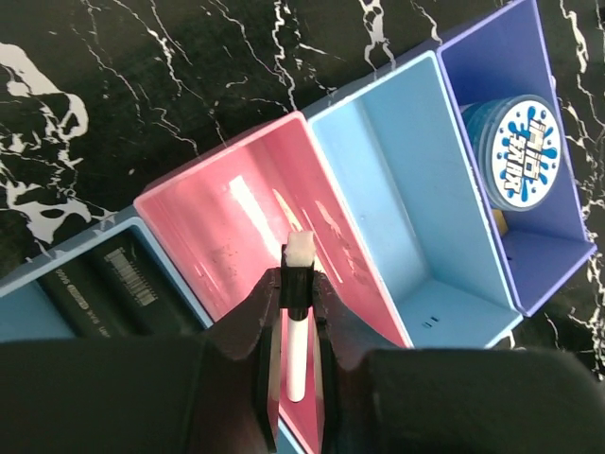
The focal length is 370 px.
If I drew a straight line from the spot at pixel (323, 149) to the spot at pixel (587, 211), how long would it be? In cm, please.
29.5 cm
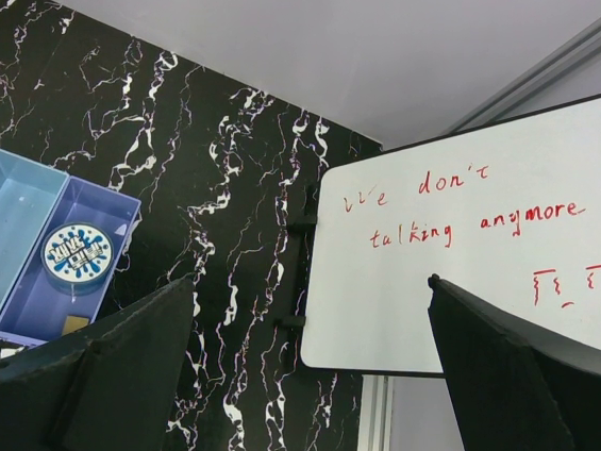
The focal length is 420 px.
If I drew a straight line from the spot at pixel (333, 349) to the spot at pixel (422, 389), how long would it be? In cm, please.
18.0 cm
